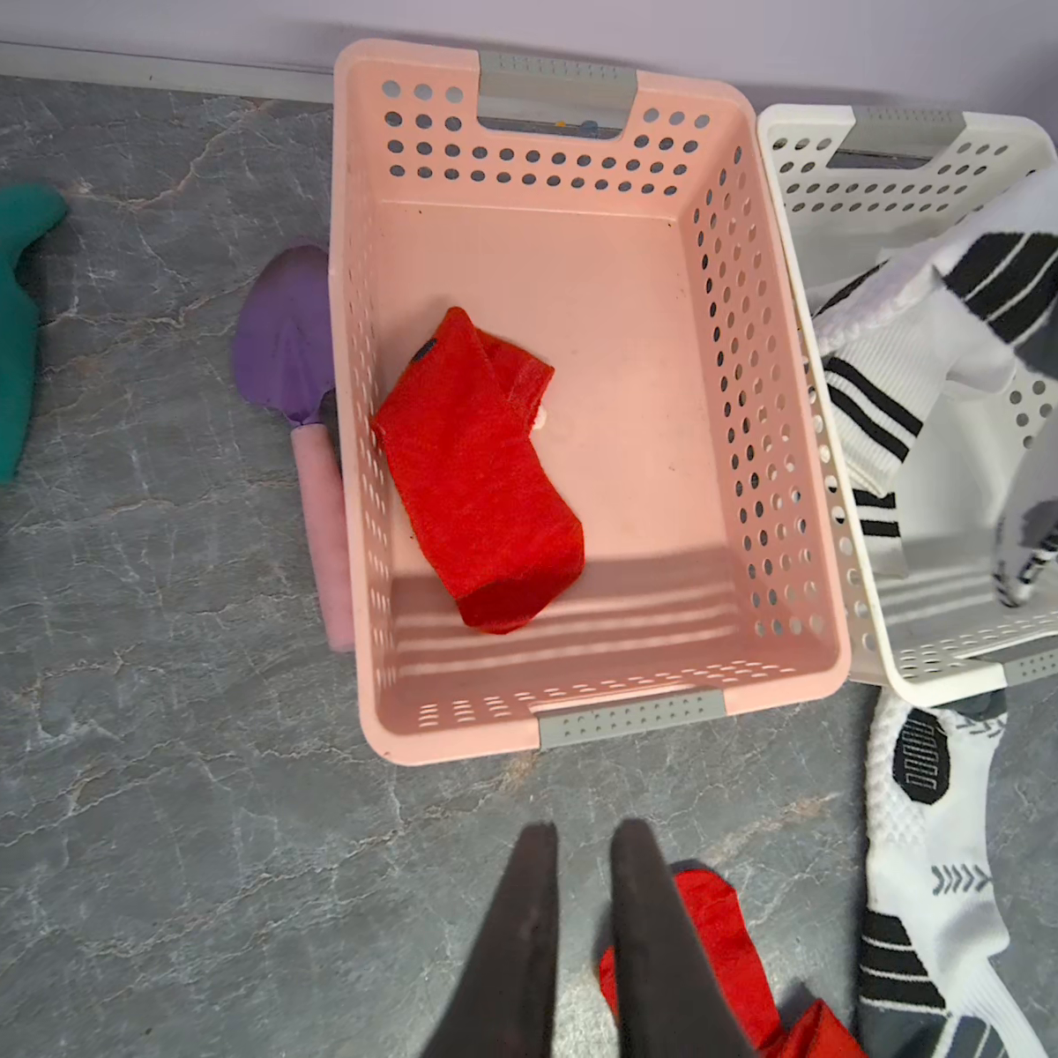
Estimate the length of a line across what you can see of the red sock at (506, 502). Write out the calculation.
True size ≈ 14.3 cm
Edges: (434, 333), (549, 603)
Size in pixels = √((549 - 434)² + (603 - 333)²) = 293 px
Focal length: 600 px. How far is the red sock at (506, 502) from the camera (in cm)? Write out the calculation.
Distance = focal length · true size / size in pixels = 600 · 14.3 / 293 = 29.3 cm
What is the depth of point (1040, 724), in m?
0.384
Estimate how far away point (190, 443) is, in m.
0.300
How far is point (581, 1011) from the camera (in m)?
0.292
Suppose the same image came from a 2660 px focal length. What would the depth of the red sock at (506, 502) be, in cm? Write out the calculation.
Distance = focal length · true size / size in pixels = 2660 · 14.3 / 293 = 129.8 cm
